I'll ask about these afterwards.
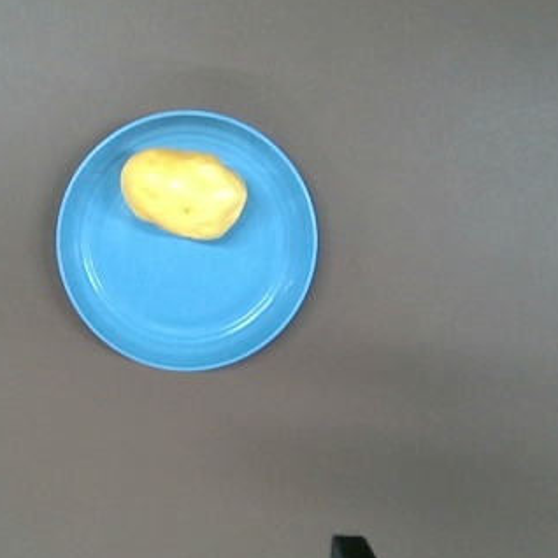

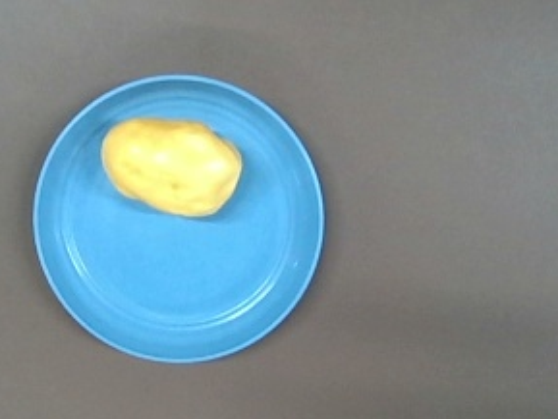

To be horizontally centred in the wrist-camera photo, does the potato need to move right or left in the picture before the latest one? Right
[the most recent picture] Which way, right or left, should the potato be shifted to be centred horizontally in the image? Right
